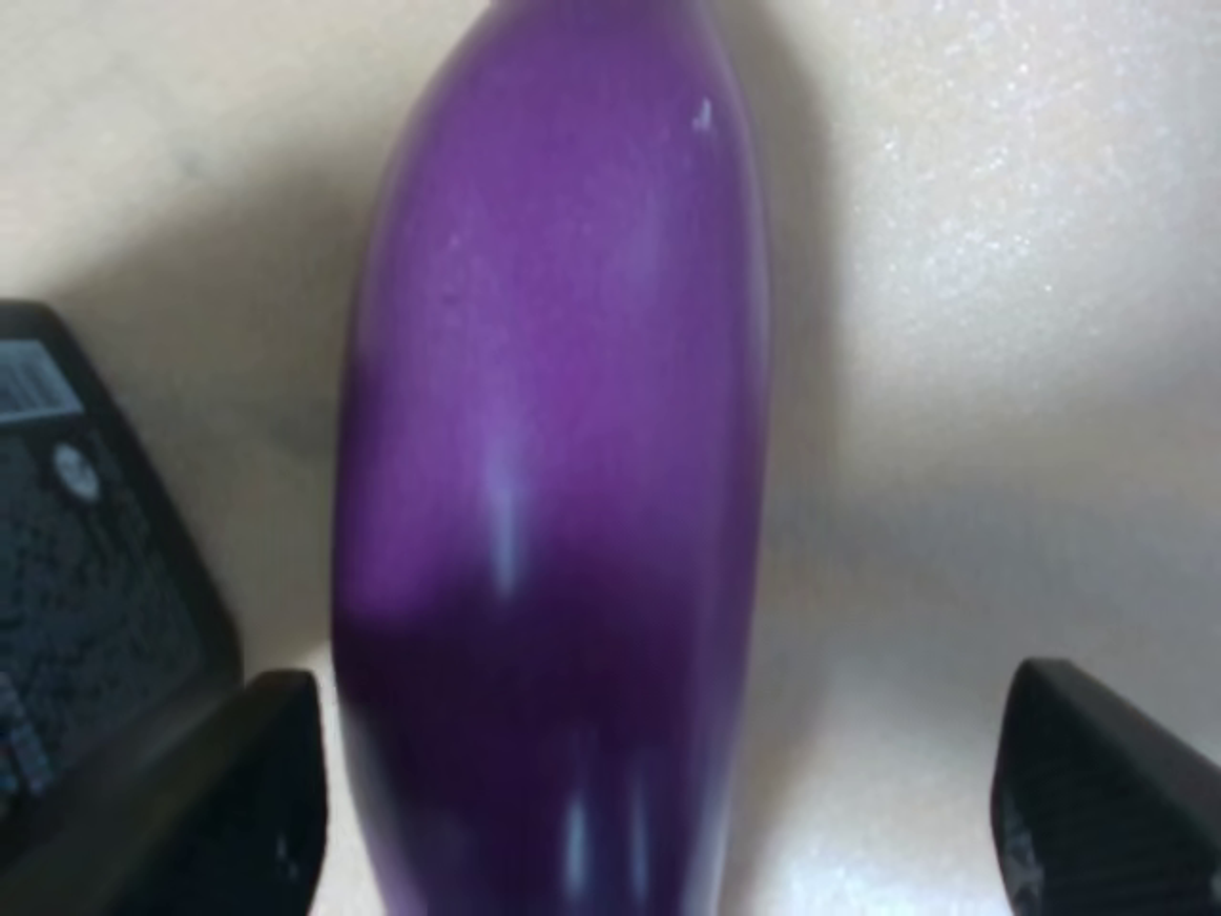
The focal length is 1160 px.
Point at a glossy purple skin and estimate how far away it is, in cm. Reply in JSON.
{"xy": [558, 405], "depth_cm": 11.4}
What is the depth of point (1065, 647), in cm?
16.5
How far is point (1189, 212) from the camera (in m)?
0.16
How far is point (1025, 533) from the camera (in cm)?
16.3
